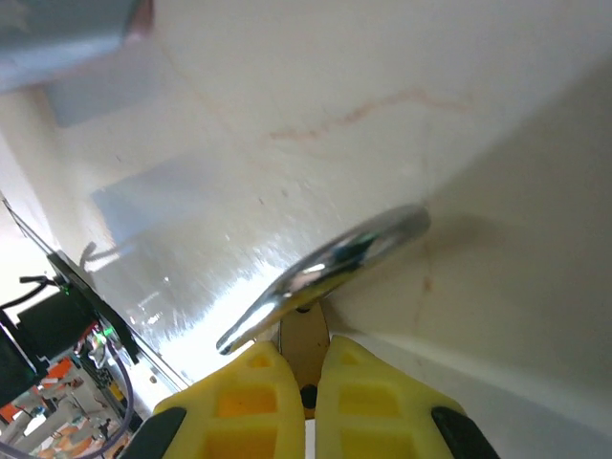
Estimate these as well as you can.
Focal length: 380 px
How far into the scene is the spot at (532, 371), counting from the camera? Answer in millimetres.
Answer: approx. 63 mm
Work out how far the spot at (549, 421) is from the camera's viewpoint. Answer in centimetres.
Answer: approx. 6.6 cm
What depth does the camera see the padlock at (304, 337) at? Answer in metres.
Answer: approx. 0.091 m
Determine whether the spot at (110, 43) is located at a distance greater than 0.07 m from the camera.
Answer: yes
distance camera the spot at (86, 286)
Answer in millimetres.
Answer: approx. 407 mm
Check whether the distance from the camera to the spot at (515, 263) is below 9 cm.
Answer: yes
